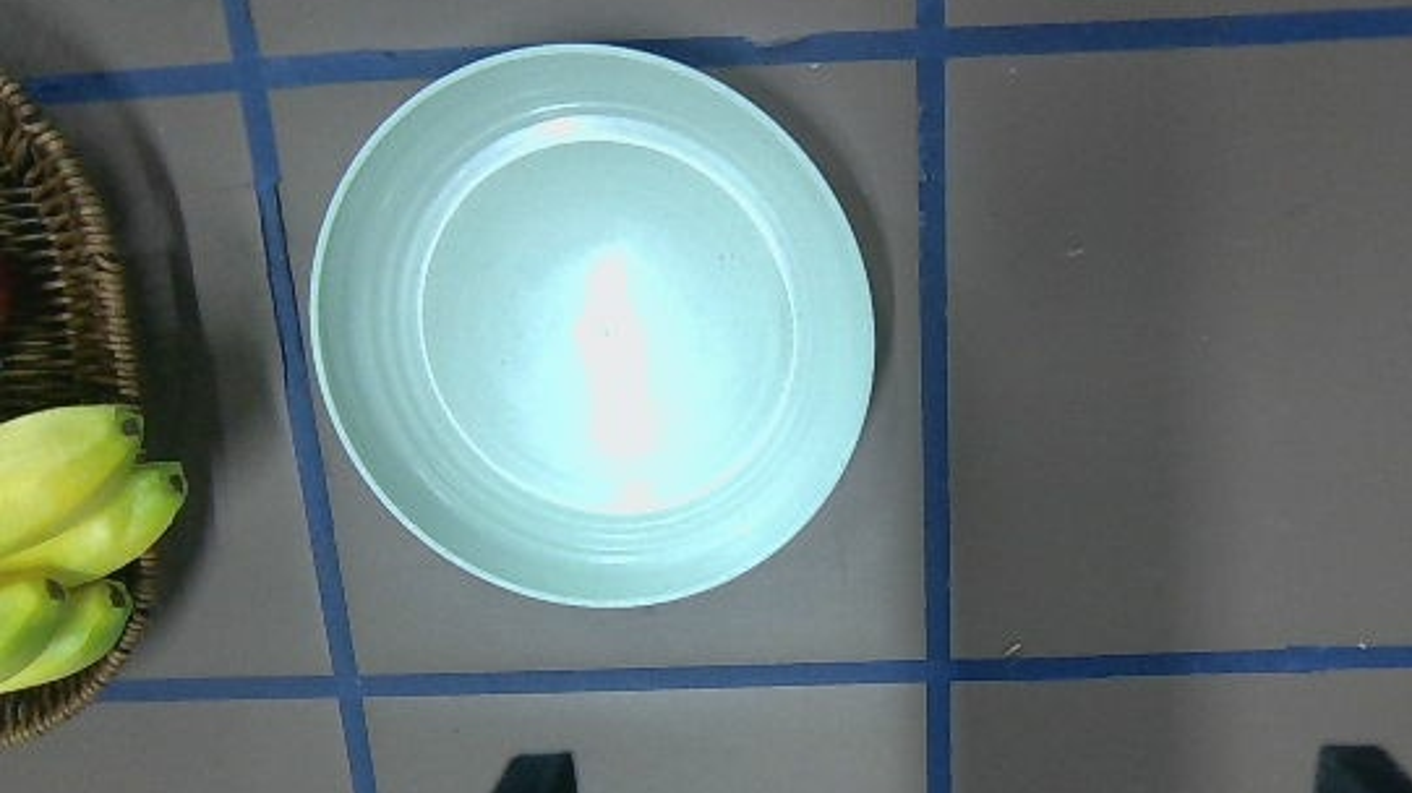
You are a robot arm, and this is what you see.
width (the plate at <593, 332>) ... 0.196 metres
